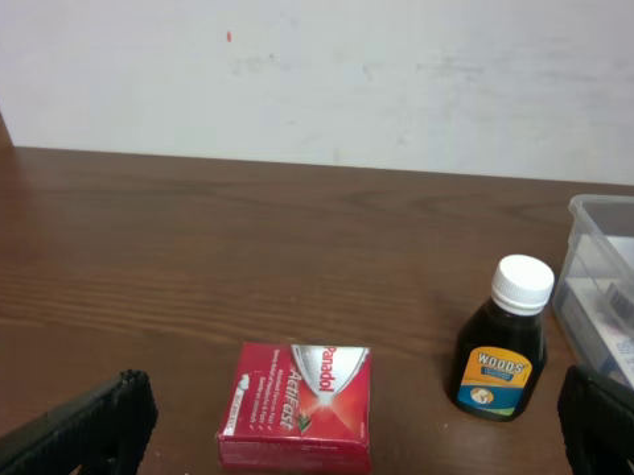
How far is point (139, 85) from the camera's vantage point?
60.7cm

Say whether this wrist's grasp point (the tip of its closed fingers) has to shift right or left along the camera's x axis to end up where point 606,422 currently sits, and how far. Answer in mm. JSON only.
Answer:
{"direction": "right", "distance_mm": 42}

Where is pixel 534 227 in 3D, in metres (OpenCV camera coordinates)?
(0.252, -0.011, 0.479)

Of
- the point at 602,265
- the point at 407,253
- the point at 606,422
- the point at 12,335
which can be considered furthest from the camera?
the point at 407,253

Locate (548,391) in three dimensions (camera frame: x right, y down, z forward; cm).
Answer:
(4.7, 3.1, 8.3)

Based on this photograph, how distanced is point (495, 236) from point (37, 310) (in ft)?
1.460

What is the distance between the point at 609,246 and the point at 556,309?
93mm

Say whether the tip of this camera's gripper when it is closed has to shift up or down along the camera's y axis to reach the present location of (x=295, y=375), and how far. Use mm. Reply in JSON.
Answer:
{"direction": "down", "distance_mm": 52}

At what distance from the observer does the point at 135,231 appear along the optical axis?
476 millimetres

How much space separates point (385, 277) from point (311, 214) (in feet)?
0.466

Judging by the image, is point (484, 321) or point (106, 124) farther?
point (106, 124)

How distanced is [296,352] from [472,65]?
435mm

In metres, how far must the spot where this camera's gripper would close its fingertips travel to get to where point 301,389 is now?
0.174

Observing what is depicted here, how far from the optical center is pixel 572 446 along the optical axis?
0.249 ft

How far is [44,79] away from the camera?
624 millimetres

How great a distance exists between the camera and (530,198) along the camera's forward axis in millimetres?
541

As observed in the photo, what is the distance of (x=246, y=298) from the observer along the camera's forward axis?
0.380 m

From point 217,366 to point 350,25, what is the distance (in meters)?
0.427

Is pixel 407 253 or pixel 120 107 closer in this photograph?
pixel 407 253

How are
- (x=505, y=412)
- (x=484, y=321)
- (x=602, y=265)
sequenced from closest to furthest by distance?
(x=484, y=321), (x=505, y=412), (x=602, y=265)

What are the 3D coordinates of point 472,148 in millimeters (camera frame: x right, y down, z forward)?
(216, -124, 582)

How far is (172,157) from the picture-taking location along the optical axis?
2.132ft

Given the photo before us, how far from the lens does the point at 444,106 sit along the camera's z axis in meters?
0.559

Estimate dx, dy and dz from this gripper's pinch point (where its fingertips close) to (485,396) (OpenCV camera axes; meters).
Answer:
(0.101, 0.067, 0.168)

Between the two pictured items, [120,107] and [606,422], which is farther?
[120,107]

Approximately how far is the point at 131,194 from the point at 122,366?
0.947 feet

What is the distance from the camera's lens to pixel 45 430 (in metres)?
0.068
